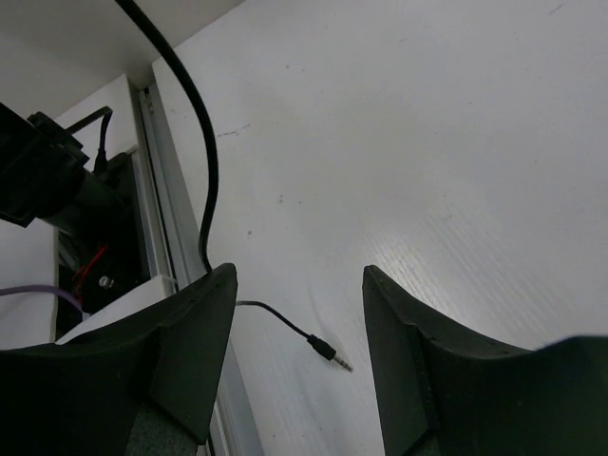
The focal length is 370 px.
How far away from the viewer does the surface at (132, 88) sit? Tell me briefly.
560 mm.

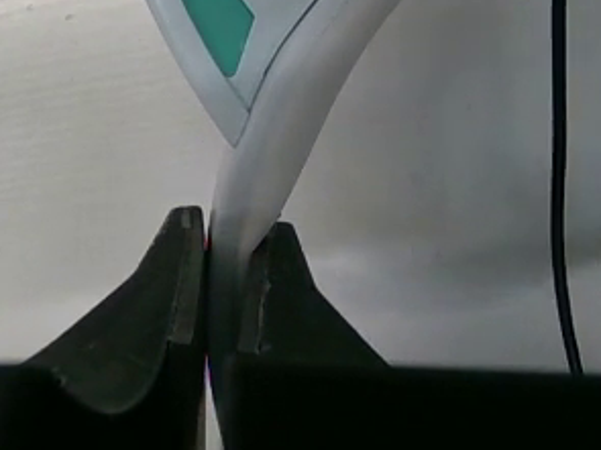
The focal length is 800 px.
How far away from the viewer does the surface at (451, 186) sit? Tell me briefly.
252 mm.

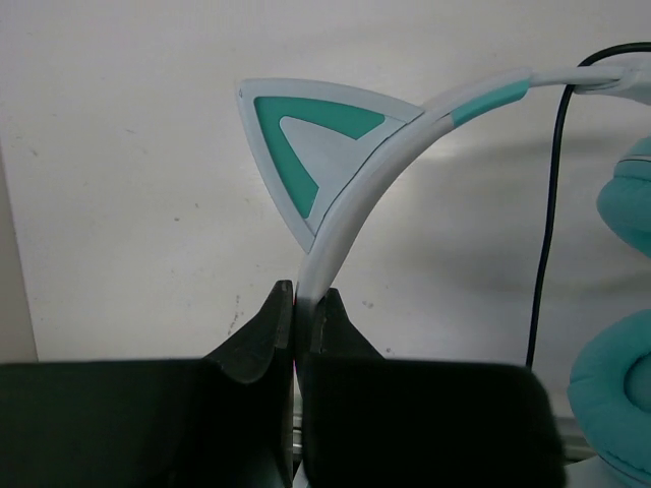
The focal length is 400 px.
How far away from the viewer does the surface at (553, 354) sit? Tell me briefly.
283 mm.

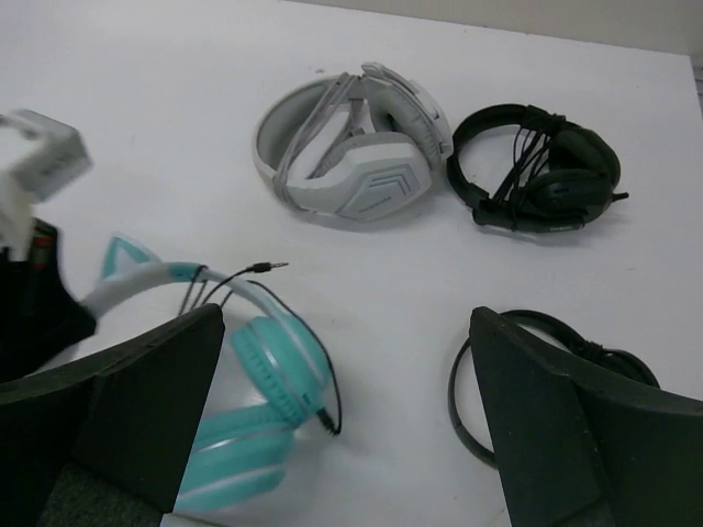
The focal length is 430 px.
How far away from the viewer does the surface at (219, 88) sit? Tell me briefly.
587 mm.

